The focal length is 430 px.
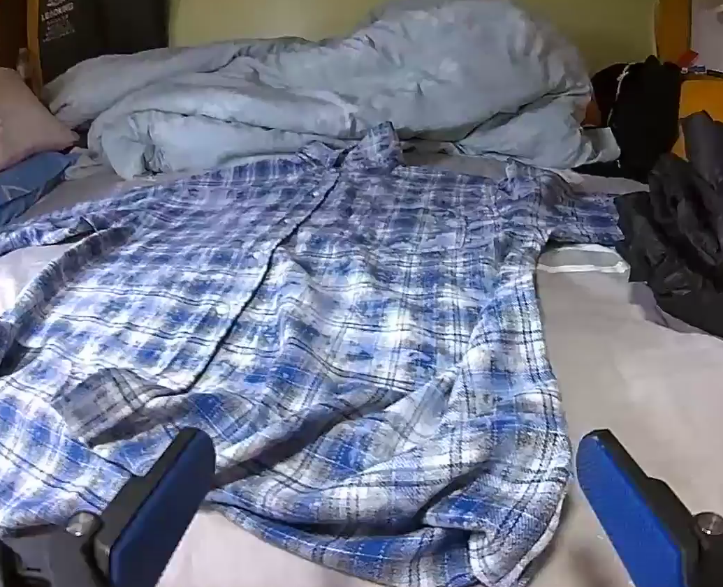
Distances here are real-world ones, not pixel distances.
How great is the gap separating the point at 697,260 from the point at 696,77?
78.9cm

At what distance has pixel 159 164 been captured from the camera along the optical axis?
2.600ft

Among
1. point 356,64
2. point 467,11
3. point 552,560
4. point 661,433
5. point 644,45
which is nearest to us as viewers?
point 552,560

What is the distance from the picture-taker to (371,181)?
621 millimetres

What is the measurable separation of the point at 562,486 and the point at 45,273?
49.9 centimetres

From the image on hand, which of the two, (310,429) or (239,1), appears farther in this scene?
(239,1)

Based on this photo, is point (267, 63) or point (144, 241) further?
point (267, 63)

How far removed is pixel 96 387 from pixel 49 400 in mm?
86

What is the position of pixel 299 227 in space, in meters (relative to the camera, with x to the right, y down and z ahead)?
(-0.072, -0.077, 0.490)

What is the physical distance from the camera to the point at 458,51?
0.677 metres

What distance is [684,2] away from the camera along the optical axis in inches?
29.50

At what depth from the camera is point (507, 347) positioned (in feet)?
0.761

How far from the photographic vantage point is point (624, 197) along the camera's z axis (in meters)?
0.321

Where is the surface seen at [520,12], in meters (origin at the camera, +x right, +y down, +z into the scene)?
(0.279, -0.526, 0.629)

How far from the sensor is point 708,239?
215 mm

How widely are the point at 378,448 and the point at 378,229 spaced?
0.306 metres

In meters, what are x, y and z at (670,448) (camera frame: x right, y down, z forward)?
(0.170, 0.086, 0.181)

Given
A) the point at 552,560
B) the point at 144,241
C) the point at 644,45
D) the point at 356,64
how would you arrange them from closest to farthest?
1. the point at 552,560
2. the point at 144,241
3. the point at 356,64
4. the point at 644,45

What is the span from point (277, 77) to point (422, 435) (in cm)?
83.3

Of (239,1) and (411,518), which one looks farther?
(239,1)

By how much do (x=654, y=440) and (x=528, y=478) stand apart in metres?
0.099

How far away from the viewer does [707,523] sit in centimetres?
5.5

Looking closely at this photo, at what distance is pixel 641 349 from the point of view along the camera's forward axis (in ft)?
0.828
